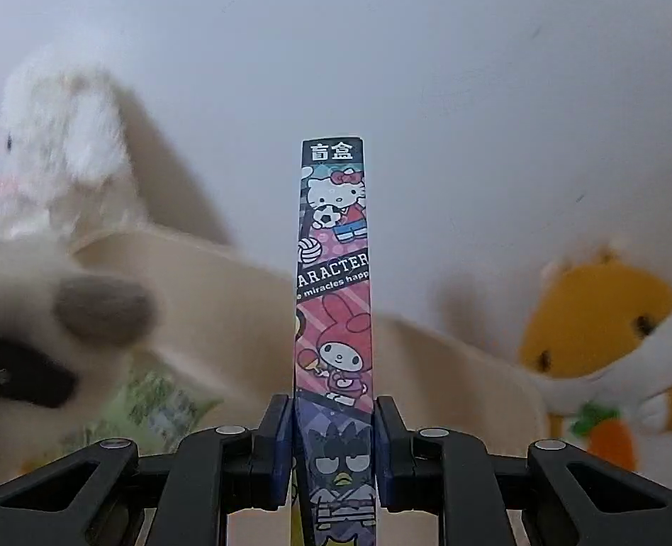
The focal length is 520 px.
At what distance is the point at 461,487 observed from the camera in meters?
0.077

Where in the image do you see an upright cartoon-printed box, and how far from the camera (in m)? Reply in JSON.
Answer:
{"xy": [335, 329], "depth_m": 0.133}

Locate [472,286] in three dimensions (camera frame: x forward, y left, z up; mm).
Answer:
(336, -88, -8)

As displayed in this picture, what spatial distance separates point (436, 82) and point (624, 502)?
0.248m

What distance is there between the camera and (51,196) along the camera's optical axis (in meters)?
0.301

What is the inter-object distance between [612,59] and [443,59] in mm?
91

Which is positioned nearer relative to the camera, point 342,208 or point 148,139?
point 342,208

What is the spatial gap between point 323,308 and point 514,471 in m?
0.065

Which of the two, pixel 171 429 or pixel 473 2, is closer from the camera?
pixel 473 2

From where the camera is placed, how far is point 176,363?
0.362m

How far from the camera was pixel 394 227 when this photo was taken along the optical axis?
1.107 ft

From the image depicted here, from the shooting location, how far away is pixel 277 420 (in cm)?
11.3

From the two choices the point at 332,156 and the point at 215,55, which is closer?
the point at 332,156

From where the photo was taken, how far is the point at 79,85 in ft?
0.996

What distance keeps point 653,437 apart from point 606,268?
0.093 meters

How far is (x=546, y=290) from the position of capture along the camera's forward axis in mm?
286

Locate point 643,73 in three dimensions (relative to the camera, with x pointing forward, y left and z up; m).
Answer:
(0.223, -0.155, 0.102)

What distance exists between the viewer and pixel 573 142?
10.26 inches
